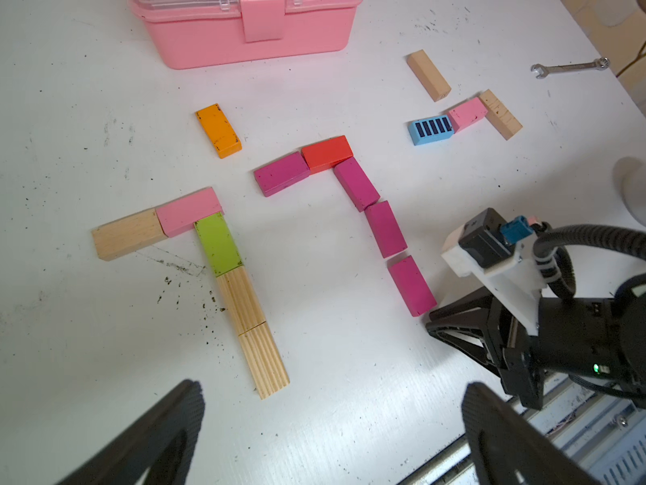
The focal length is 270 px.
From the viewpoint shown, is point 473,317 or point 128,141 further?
point 128,141

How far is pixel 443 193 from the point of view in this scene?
13.78 inches

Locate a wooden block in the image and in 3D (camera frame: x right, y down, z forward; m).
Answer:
(264, 361), at (-0.055, 0.105, 0.260)

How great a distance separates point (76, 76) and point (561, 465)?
0.490 meters

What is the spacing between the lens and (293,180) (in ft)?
1.046

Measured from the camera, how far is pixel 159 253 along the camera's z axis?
0.943ft

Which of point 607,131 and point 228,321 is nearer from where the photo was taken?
point 228,321

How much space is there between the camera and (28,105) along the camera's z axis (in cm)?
31.1

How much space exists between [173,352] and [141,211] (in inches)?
5.60

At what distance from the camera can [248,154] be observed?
32.9 cm

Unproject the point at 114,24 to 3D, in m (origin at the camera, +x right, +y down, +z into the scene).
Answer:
(-0.263, -0.258, 0.353)

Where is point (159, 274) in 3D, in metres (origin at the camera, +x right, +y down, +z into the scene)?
(-0.165, 0.030, 0.282)

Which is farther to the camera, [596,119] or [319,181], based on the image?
[596,119]

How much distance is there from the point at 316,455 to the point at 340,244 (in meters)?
0.196

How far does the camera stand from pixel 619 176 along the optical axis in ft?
1.313

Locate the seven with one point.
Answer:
(384, 229)

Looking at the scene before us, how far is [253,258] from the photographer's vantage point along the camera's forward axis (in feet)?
0.977

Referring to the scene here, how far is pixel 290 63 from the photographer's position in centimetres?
37.2

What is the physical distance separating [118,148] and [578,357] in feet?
1.523
